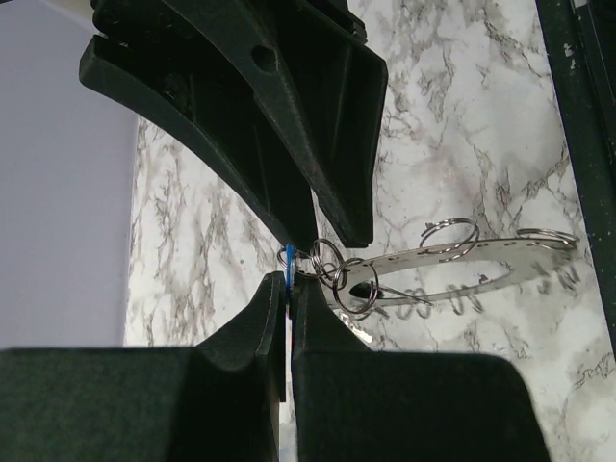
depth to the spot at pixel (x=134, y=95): 151 mm
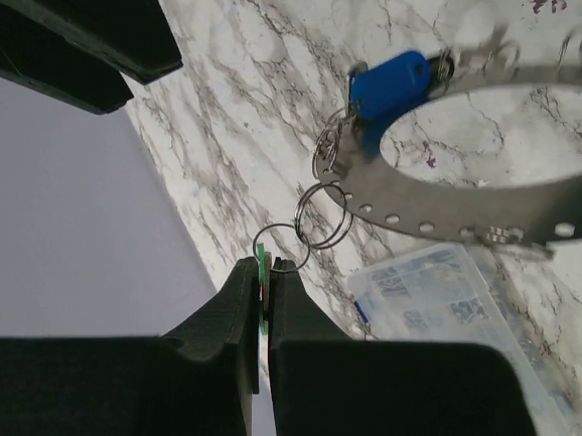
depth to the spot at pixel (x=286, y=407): 31 mm
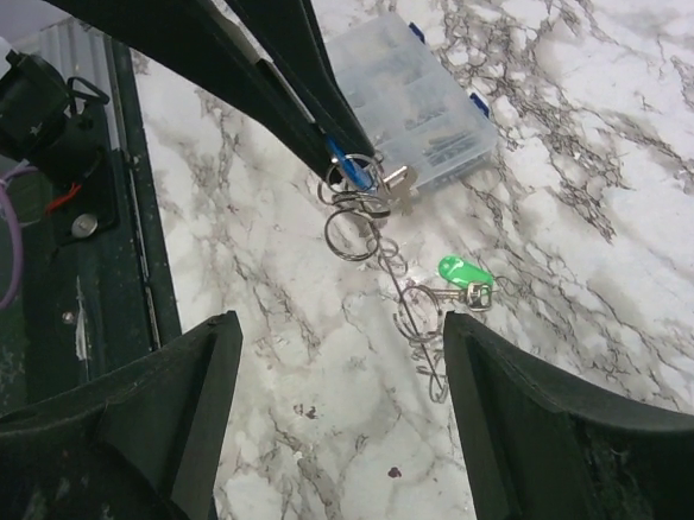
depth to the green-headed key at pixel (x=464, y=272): 398 mm
